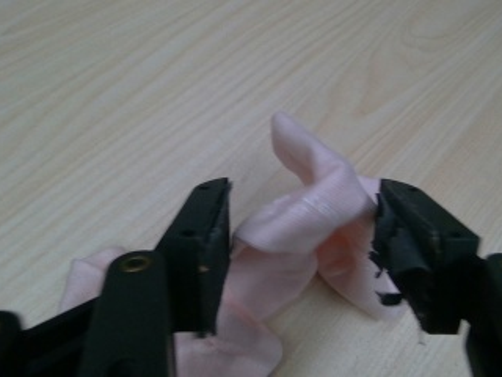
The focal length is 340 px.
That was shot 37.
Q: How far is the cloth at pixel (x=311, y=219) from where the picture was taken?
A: 9 cm.
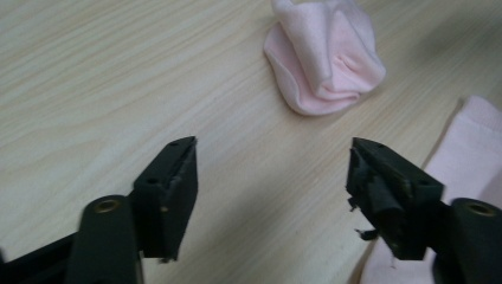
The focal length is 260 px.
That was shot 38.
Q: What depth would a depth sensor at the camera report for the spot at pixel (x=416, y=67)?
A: 19 cm.
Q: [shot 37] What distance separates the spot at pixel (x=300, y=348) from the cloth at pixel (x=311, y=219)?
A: 9 cm.
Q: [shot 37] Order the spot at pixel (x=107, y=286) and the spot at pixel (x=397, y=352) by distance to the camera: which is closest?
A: The spot at pixel (x=107, y=286).
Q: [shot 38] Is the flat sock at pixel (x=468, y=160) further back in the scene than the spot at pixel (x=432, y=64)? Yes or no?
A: No.
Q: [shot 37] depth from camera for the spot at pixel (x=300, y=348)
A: 15 cm.
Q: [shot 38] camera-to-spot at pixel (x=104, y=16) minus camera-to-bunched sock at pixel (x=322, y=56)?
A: 4 cm.
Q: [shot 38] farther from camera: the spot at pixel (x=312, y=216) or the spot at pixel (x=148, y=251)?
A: The spot at pixel (x=312, y=216).
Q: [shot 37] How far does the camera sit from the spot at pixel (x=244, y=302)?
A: 13 cm.
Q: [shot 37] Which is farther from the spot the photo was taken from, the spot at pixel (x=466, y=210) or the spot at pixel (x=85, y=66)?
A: The spot at pixel (x=85, y=66).
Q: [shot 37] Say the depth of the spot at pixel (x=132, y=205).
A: 17 cm.
